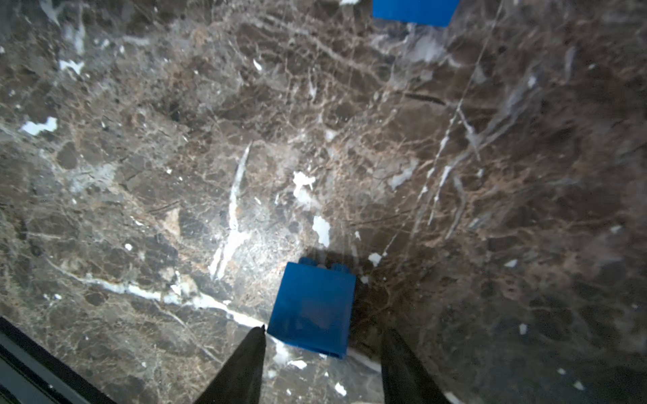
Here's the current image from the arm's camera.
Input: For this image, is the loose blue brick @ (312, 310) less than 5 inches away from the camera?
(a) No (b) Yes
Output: b
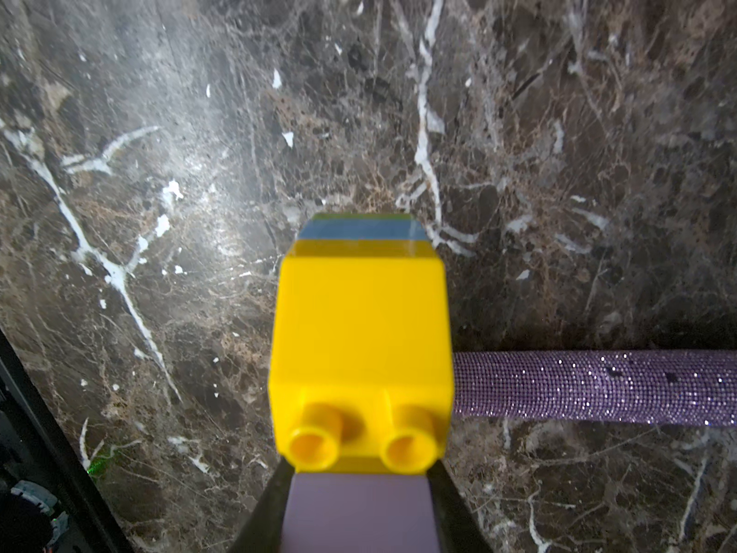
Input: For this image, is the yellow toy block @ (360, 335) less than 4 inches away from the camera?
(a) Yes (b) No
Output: a
